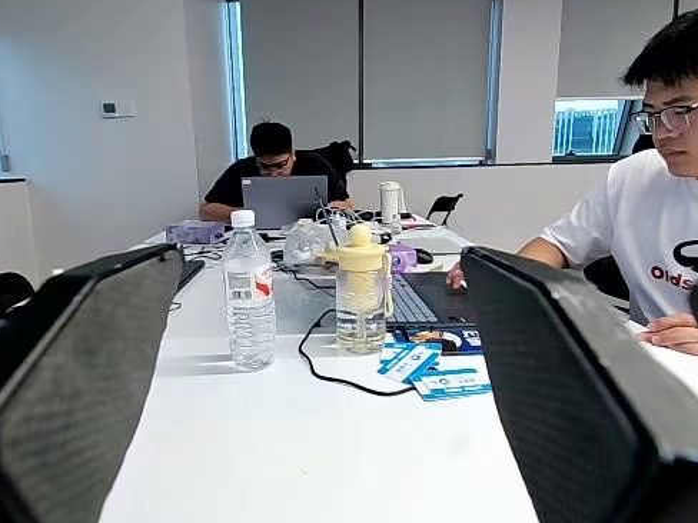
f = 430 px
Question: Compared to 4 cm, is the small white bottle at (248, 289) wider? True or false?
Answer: true

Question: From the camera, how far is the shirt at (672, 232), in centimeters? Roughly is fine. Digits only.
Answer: 81

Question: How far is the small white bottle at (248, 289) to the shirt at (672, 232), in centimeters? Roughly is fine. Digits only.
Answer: 78

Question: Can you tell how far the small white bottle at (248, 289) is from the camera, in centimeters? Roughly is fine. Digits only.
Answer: 59

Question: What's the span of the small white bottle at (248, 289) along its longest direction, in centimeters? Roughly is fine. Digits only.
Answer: 23

